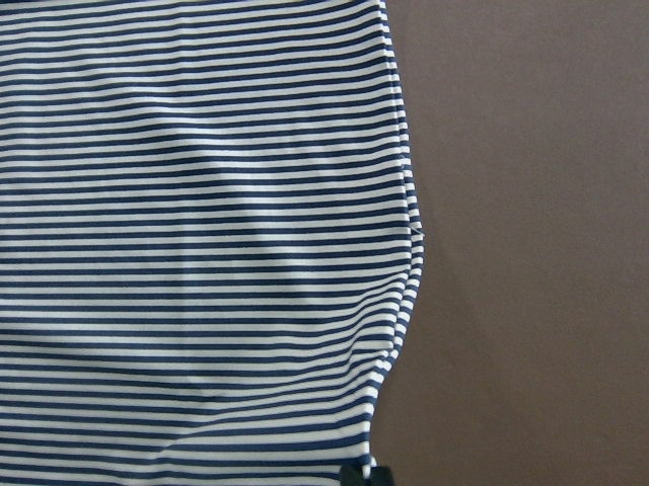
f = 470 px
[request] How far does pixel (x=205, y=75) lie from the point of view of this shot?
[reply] 25.6 cm or so.
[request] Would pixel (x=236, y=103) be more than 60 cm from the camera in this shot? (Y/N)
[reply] N
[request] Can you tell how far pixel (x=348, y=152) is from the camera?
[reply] Estimated at 23.8 cm.
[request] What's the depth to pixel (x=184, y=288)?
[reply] Pixel (x=184, y=288) sits about 23.7 cm away.
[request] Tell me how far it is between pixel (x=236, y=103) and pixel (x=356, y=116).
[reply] 6.5 cm
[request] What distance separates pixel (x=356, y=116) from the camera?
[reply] That's 24.1 cm.
